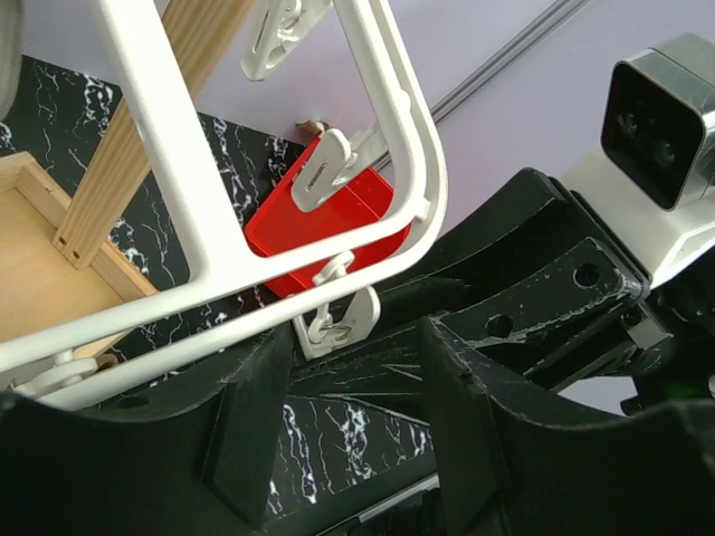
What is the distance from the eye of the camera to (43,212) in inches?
20.83

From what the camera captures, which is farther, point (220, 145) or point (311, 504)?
point (220, 145)

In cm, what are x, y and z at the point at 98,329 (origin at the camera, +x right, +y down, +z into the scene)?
(-5.7, 1.3, 9.4)

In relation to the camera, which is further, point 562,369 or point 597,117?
point 597,117

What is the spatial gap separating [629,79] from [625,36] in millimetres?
849

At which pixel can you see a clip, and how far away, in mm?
(361,315), 166 mm

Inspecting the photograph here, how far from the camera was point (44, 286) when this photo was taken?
1.639 feet

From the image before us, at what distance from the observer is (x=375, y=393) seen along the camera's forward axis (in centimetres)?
17.8

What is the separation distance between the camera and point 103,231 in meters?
0.48

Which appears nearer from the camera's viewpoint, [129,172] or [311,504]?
[129,172]

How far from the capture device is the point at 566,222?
16.2 centimetres

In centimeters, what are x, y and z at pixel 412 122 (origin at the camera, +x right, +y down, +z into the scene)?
(2.0, -5.7, 16.6)

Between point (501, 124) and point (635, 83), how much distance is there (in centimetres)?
86.8

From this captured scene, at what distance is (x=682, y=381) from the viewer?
0.23 meters

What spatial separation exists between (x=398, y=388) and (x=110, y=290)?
498 mm

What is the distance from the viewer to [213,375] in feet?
0.29

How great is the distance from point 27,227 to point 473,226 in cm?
56.1

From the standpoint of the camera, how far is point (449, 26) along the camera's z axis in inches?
32.23
